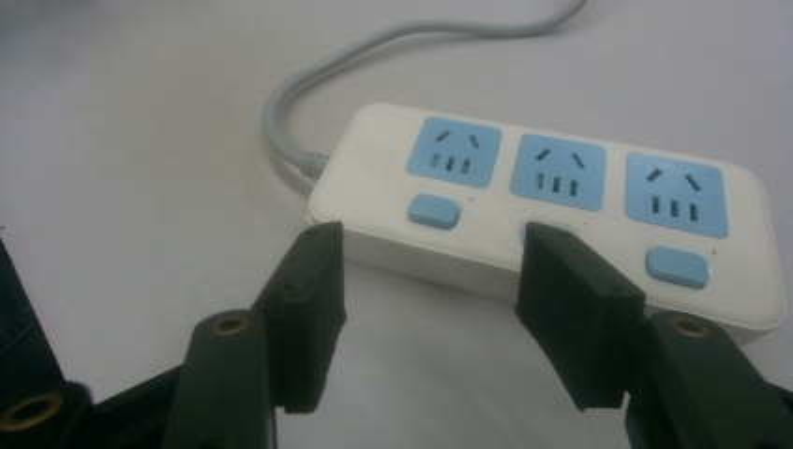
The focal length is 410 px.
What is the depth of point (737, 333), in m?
0.13
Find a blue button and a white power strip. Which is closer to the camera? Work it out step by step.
Blue button: at (676, 266), depth ≈ 13.2 cm
White power strip: at (436, 184), depth ≈ 16.0 cm
Comparison: 13.2 < 16.0
Closer to the camera: blue button
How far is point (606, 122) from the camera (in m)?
0.21
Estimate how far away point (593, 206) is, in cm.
14.9
